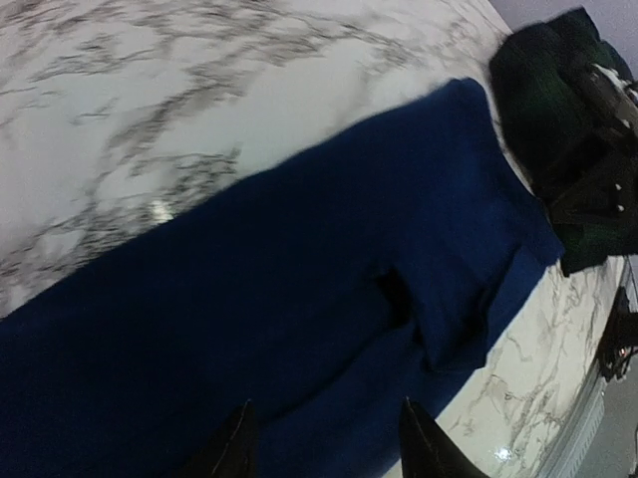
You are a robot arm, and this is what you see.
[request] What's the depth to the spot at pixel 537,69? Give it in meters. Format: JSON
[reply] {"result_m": 0.304}
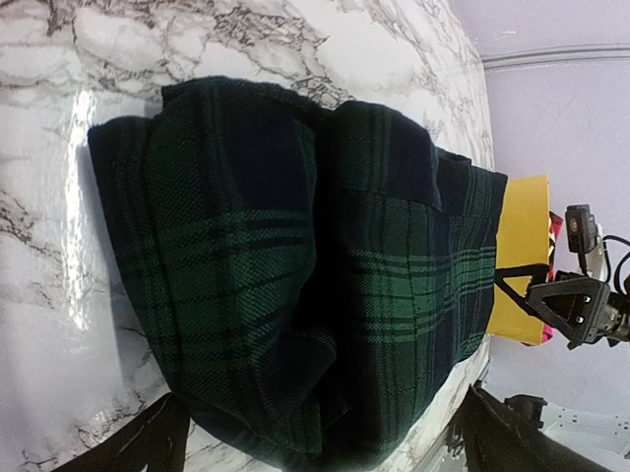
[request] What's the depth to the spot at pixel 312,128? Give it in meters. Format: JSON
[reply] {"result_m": 0.143}
